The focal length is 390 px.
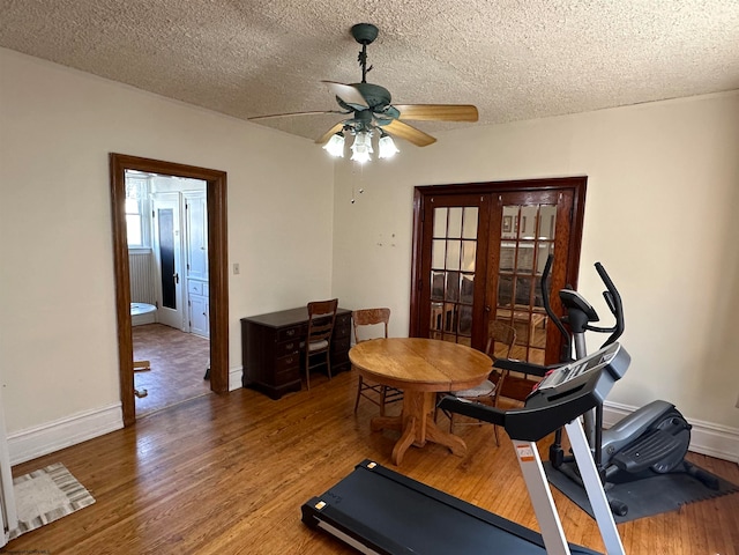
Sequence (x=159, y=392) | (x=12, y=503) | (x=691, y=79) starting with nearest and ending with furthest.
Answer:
(x=12, y=503) < (x=691, y=79) < (x=159, y=392)

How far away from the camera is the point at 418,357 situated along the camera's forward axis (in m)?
2.82

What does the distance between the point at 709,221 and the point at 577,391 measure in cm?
253

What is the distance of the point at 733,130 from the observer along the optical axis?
273 cm

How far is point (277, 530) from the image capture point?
2.09 m

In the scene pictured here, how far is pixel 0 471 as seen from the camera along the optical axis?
197 cm

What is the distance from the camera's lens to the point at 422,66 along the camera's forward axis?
2.46 metres

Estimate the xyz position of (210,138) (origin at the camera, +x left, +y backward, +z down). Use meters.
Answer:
(1.43, -3.51, -1.25)

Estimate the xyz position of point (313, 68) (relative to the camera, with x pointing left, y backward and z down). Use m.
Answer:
(0.36, -2.52, -1.35)

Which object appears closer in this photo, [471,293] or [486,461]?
[486,461]

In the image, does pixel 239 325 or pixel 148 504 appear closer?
pixel 148 504

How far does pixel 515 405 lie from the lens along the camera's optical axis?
3.65m

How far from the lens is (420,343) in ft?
10.5

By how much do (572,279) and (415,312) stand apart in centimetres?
158

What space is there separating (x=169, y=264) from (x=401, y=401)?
14.6ft

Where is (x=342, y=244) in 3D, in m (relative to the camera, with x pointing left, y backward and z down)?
(0.33, -4.80, -0.41)

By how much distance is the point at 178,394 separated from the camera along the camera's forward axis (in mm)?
3727

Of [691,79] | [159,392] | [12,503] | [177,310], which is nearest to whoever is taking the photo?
[12,503]

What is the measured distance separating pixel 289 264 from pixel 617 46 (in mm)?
3383

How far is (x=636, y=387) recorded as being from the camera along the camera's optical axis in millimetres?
3166

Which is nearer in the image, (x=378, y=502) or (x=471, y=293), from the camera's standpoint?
(x=378, y=502)

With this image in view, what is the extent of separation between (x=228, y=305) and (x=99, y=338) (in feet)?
3.58

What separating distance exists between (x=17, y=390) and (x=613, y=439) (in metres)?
3.91
